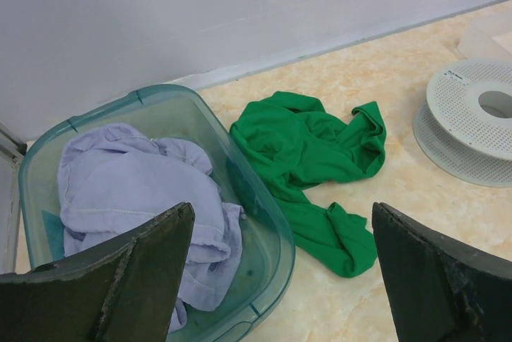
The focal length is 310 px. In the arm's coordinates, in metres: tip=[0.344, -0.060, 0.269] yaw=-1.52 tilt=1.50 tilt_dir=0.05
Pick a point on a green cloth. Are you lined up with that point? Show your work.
Green cloth: at (304, 149)
Going straight down, the gripper lands at: (301, 317)
Offset right in the picture ≈ 0.013 m
Offset up in the picture ≈ 0.204 m
Picture right, in the arm's axes = (cos(yaw), sin(yaw)) = (cos(-1.52), sin(-1.52)) = (0.051, -0.999)
Picture up, in the arm's axes = (-sin(yaw), cos(yaw)) = (0.999, 0.051)
Move = offset right × picture right + offset up × picture up = 0.013 × (0.051, -0.999) + 0.204 × (0.999, 0.051) = (0.204, -0.003) m
New position = tip + move = (0.344, -0.060) + (0.204, -0.003) = (0.548, -0.063) m
Length of the move = √(0.204² + (-0.003)²) = 0.204 m
Lined up (within 0.02 m)? 0.204 ≥ 0.02, so no
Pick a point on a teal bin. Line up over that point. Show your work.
Teal bin: at (164, 110)
Going straight down, the gripper lands at: (301, 317)
Offset right in the picture ≈ -0.195 m
Offset up in the picture ≈ 0.278 m
Picture right, in the arm's axes = (cos(yaw), sin(yaw)) = (cos(-1.52), sin(-1.52)) = (0.051, -0.999)
Picture up, in the arm's axes = (-sin(yaw), cos(yaw)) = (0.999, 0.051)
Move = offset right × picture right + offset up × picture up = -0.195 × (0.051, -0.999) + 0.278 × (0.999, 0.051) = (0.268, 0.209) m
New position = tip + move = (0.344, -0.060) + (0.268, 0.209) = (0.612, 0.149) m
Length of the move = √(0.268² + 0.209²) = 0.340 m
Already lined up (within 0.02 m)? 0.340 ≥ 0.02, so no
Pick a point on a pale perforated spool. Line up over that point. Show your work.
Pale perforated spool: at (484, 170)
Going straight down, the gripper lands at: (301, 317)
Offset right in the picture ≈ 0.275 m
Offset up in the picture ≈ 0.191 m
Picture right, in the arm's axes = (cos(yaw), sin(yaw)) = (cos(-1.52), sin(-1.52)) = (0.051, -0.999)
Picture up, in the arm's axes = (-sin(yaw), cos(yaw)) = (0.999, 0.051)
Move = offset right × picture right + offset up × picture up = 0.275 × (0.051, -0.999) + 0.191 × (0.999, 0.051) = (0.205, -0.265) m
New position = tip + move = (0.344, -0.060) + (0.205, -0.265) = (0.549, -0.325) m
Length of the move = √(0.205² + (-0.265)²) = 0.335 m
Already lined up (within 0.02 m)? 0.335 ≥ 0.02, so no
